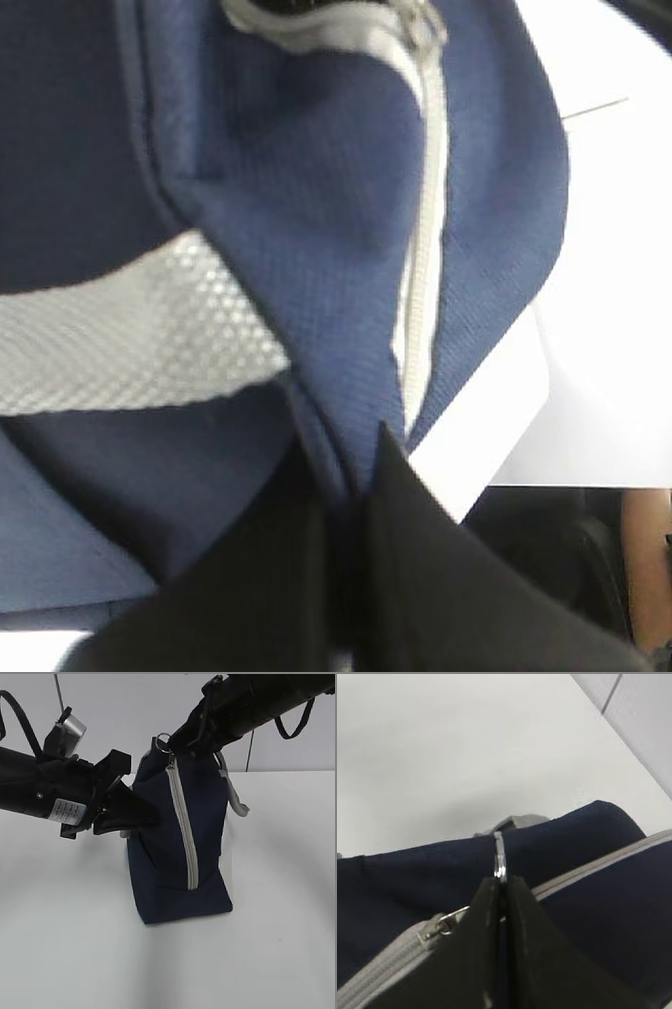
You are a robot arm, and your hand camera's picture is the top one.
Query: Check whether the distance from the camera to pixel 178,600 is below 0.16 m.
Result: Yes
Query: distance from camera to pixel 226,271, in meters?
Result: 0.088 m, roughly.
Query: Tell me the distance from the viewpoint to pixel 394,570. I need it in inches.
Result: Maybe 2.9 in.
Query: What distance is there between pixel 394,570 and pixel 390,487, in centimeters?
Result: 1.9 cm or so.
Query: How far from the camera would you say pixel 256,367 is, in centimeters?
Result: The camera is 8.9 cm from pixel 256,367.
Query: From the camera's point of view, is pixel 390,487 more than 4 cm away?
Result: Yes
